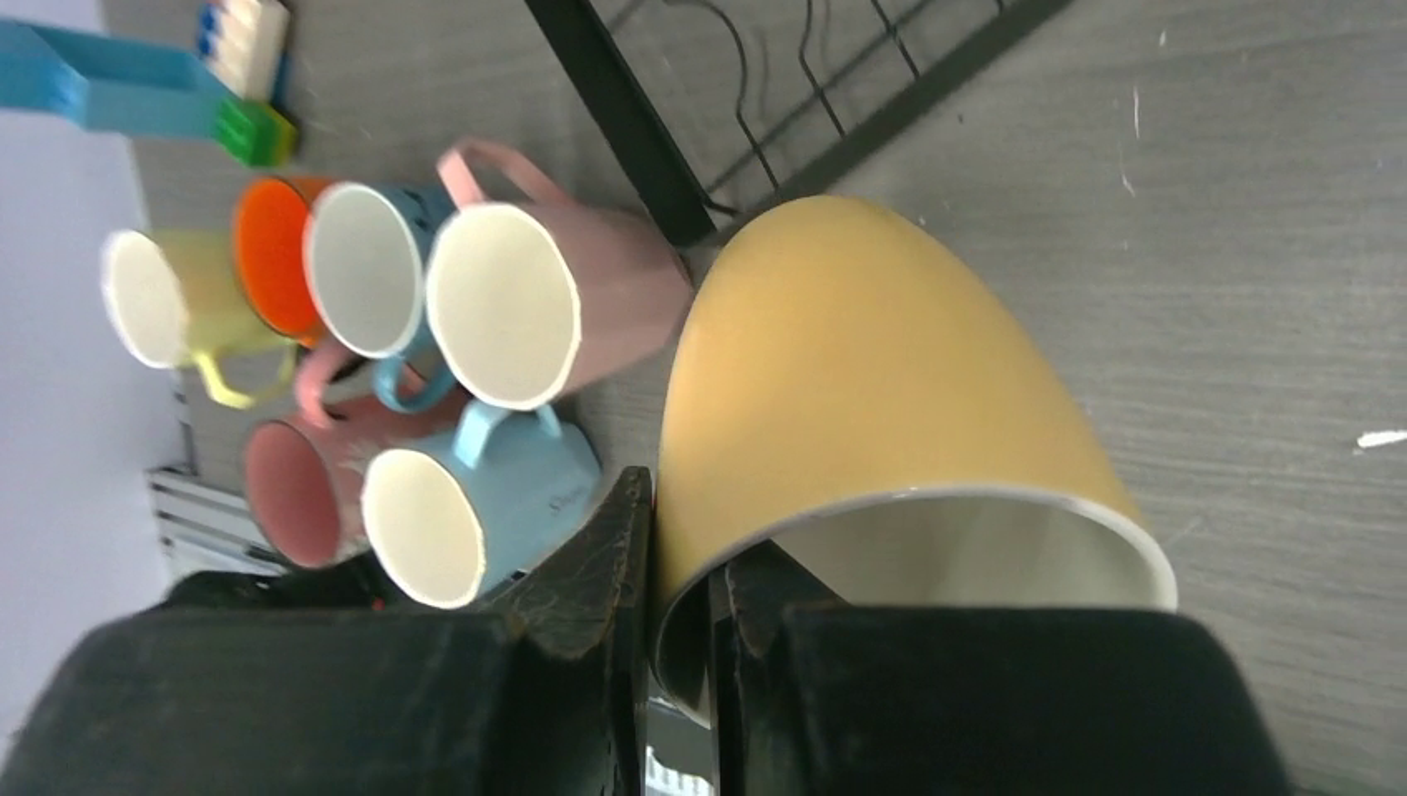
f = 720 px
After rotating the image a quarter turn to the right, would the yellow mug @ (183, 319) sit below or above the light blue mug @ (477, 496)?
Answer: Above
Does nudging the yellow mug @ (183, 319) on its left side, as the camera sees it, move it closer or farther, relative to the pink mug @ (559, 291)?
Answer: Closer
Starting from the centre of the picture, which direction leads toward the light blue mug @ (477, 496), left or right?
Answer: Left
